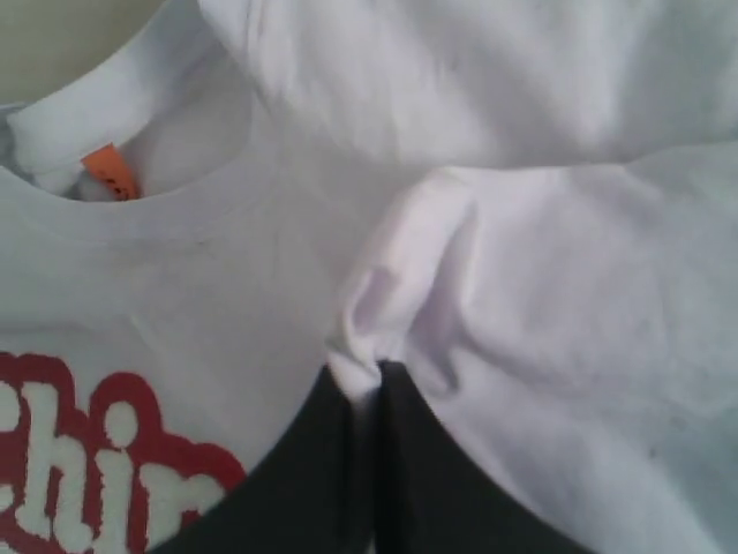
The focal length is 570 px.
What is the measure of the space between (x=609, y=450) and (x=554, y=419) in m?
0.015

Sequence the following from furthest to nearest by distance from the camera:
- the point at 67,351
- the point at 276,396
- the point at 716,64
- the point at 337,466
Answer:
the point at 67,351
the point at 276,396
the point at 716,64
the point at 337,466

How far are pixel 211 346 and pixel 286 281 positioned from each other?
0.041 meters

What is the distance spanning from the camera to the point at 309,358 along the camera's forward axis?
0.189 m

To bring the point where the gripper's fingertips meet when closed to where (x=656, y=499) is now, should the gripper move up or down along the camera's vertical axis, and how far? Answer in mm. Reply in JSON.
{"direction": "down", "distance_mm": 28}

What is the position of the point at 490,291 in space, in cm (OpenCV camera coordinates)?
(3.3, 1.0, 15.2)

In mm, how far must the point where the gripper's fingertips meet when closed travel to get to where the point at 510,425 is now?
52

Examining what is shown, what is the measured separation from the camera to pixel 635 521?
5.51 inches

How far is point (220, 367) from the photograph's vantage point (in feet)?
0.678

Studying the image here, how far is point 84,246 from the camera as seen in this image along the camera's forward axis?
0.242 m

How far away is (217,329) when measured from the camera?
0.209 m

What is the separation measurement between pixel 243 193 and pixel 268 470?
14.2 centimetres

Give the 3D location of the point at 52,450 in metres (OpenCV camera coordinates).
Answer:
(-0.135, 0.085, 0.246)

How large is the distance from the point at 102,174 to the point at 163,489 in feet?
0.418

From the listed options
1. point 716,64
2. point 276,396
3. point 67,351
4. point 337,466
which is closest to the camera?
point 337,466

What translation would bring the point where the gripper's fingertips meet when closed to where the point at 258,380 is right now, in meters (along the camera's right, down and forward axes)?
(-0.037, 0.012, 0.078)

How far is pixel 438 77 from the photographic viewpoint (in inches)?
6.21

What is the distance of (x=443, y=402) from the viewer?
0.155m

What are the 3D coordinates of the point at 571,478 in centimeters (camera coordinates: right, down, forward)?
(5.2, 5.7, 14.5)

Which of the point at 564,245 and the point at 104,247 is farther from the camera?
the point at 104,247

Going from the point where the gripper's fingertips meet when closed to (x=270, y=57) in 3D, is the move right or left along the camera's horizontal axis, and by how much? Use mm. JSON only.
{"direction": "left", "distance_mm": 27}

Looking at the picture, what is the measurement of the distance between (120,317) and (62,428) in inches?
2.27

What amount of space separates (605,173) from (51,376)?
0.237 metres

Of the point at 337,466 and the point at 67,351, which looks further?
the point at 67,351

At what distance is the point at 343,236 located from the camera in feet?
0.600

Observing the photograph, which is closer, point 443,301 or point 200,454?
point 443,301

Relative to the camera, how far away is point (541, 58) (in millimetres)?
147
